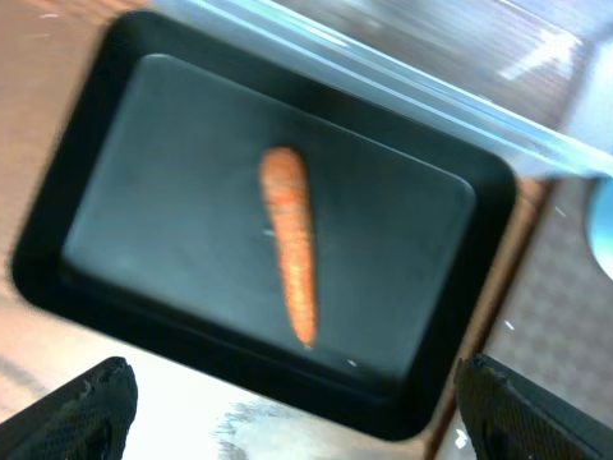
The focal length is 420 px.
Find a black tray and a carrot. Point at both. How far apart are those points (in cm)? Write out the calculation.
Black tray: at (146, 251), depth ≈ 27.8 cm
Carrot: at (285, 191), depth ≈ 25.6 cm
Offset across the image ≈ 10.1 cm
Depth offset = 27.8 - 25.6 = 2.2 cm
Total distance = √(offset across the image² + depth offset²) = √(10.1² + 2.2²) = 10.3 cm
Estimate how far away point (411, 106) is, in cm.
22.6
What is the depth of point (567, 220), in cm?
29.2
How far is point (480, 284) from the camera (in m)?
0.26
